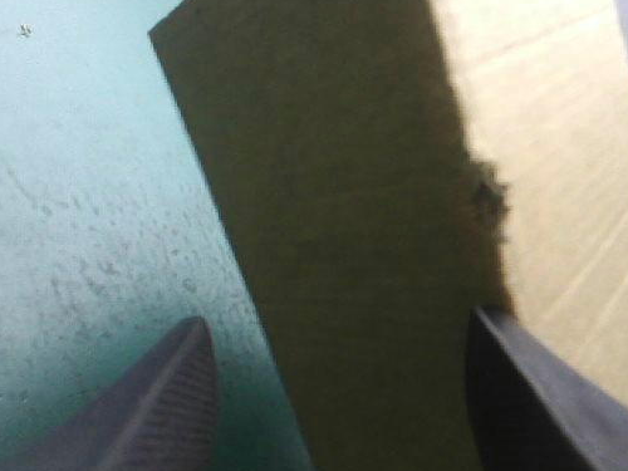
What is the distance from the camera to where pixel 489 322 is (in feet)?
0.352

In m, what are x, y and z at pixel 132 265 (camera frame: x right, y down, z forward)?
(-0.106, 0.017, 0.370)

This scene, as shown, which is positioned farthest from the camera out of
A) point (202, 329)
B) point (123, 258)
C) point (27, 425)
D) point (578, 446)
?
point (123, 258)

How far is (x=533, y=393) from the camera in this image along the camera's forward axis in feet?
0.283

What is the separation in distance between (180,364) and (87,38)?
44.0cm

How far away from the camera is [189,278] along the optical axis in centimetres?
39.3

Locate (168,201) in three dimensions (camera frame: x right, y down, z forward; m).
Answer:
(-0.098, -0.023, 0.423)

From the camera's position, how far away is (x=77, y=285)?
1.108 feet

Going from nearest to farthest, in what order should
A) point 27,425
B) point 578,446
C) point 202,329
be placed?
point 578,446 < point 202,329 < point 27,425

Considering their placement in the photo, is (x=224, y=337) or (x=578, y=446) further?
(x=224, y=337)

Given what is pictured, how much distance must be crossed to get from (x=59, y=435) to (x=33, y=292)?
0.854 ft

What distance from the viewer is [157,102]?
0.483 metres

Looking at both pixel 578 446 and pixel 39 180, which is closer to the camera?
pixel 578 446

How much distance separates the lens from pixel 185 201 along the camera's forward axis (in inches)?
17.06

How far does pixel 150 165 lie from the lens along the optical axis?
1.418 ft

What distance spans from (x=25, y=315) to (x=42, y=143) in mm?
120

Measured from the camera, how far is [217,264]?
41.7cm

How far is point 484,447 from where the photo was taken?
110mm

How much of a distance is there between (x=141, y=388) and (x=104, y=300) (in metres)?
0.267

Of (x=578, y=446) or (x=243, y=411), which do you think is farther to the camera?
(x=243, y=411)

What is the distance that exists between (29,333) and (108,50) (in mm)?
260

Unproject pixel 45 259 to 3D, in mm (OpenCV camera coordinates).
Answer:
(-141, 12, 335)

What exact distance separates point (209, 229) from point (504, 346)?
1.148 feet
